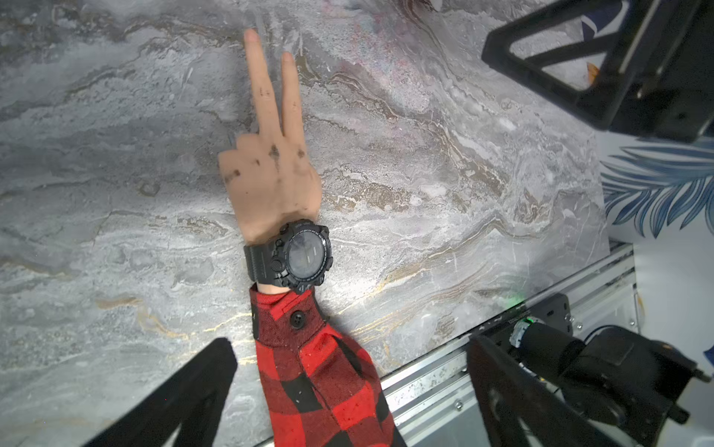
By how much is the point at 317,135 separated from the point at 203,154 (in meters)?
0.11

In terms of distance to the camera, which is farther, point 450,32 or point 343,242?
point 450,32

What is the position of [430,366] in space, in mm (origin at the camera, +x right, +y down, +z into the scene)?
(99, 181, 313)

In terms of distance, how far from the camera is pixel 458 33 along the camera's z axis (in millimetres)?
321

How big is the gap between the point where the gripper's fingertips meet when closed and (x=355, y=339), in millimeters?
201

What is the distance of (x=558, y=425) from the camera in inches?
2.27

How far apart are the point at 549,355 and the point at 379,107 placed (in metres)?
0.34

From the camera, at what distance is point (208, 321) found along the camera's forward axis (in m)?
0.23

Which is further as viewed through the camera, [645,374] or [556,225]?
[556,225]

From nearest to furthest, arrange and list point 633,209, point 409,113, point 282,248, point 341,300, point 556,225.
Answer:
1. point 282,248
2. point 341,300
3. point 409,113
4. point 556,225
5. point 633,209

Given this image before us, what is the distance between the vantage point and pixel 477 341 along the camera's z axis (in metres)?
0.09

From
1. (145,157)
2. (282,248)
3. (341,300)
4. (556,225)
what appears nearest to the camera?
(282,248)

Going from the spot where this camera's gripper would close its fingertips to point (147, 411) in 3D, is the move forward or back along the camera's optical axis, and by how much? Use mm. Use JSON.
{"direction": "back", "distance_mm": 35}

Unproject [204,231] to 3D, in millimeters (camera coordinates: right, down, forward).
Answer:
(-133, 16, 227)

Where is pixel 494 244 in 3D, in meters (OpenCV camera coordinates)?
(0.198, 0.042, 0.347)

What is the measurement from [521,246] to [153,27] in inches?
19.11

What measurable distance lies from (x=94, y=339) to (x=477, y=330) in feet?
1.34

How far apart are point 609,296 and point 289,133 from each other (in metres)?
0.59

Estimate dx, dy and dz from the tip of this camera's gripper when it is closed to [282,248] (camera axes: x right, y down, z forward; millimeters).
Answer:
(-53, -25, 96)

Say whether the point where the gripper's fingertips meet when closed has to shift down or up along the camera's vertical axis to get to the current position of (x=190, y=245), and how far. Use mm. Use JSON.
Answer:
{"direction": "up", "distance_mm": 22}

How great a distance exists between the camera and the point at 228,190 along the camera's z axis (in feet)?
0.63

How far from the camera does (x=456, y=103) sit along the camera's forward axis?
0.32 meters

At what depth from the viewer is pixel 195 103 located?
22.3 cm

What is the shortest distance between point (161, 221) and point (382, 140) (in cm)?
22.8

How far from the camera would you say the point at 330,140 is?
0.871 ft

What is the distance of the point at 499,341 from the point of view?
342 mm

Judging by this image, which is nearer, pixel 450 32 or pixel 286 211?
pixel 286 211
